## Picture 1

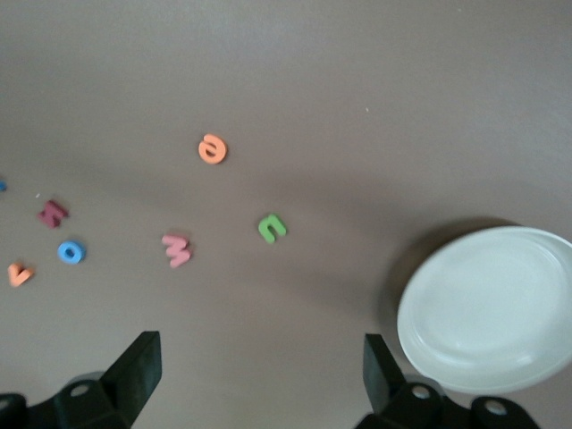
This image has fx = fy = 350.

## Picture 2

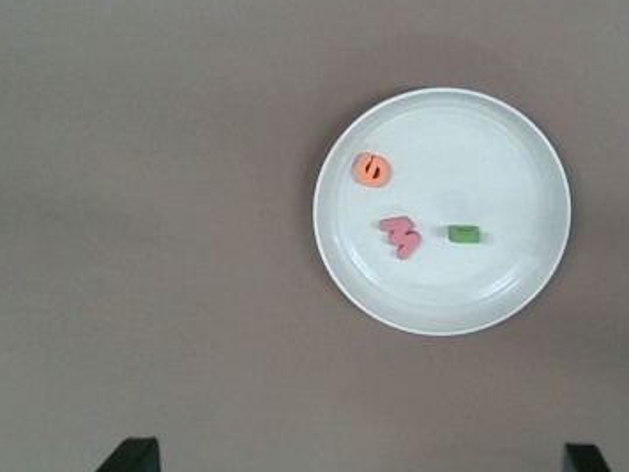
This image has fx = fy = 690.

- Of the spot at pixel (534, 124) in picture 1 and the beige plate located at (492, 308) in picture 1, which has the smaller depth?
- The spot at pixel (534, 124) in picture 1
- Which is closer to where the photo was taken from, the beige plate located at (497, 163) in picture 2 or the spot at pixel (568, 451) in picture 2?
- The spot at pixel (568, 451) in picture 2
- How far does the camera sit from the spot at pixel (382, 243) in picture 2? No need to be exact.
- 551 mm
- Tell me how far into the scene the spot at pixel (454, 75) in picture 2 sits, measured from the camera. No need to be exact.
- 507 mm
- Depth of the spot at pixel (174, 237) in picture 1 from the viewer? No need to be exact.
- 360 mm
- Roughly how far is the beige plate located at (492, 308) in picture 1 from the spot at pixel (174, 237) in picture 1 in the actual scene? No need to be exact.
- 348 mm
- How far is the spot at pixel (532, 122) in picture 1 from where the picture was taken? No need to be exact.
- 311 mm
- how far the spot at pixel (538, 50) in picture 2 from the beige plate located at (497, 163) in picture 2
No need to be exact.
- 91 mm
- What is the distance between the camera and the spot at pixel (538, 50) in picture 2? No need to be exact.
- 492 mm
